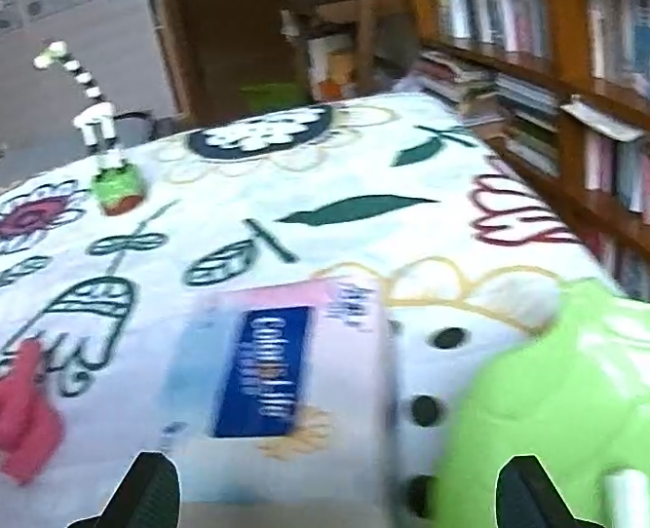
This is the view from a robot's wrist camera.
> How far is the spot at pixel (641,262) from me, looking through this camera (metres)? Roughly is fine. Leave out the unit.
1.10
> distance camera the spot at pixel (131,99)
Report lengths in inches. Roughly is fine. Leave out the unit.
139
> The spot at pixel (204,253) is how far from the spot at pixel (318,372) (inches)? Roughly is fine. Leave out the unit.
9
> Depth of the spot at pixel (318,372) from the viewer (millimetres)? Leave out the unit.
218
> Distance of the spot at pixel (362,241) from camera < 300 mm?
No
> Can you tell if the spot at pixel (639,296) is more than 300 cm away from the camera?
No
